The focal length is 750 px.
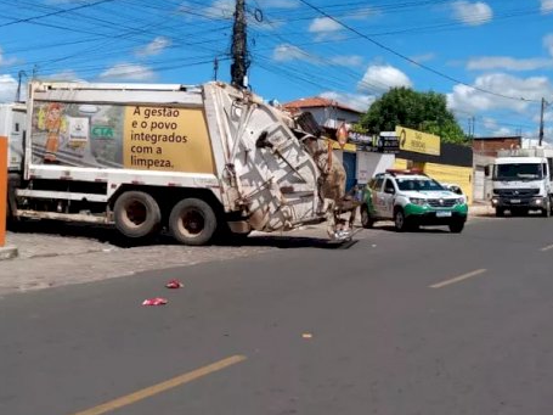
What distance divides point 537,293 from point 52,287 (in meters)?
6.66

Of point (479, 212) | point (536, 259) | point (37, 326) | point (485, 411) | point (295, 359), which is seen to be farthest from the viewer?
point (479, 212)

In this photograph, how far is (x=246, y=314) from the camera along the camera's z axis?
8394mm

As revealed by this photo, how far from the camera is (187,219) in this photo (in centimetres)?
1617

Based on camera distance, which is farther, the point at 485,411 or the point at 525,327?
the point at 525,327

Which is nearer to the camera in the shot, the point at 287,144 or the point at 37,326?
the point at 37,326

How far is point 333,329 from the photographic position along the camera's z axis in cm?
767

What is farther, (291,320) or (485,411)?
(291,320)

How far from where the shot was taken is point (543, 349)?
22.7 feet

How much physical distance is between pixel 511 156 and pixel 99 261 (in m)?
27.1

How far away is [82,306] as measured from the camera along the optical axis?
886 centimetres

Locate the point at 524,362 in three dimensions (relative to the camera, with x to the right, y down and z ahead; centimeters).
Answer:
(215, 134, 646)

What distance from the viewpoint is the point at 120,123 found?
1619 cm

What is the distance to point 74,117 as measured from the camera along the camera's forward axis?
16.6 metres

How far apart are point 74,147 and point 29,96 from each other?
1661 millimetres

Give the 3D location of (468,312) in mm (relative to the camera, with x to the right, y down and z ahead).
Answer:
(2248, 1222, 8727)

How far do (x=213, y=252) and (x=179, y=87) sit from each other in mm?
3584

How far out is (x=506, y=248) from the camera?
55.7 feet

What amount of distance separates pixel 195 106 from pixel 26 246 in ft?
14.5

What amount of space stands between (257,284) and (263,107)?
20.8ft

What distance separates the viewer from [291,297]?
960 cm

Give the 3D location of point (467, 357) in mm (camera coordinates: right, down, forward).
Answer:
(1684, 1317, 6592)

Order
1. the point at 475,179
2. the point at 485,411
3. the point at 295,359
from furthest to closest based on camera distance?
the point at 475,179 > the point at 295,359 > the point at 485,411
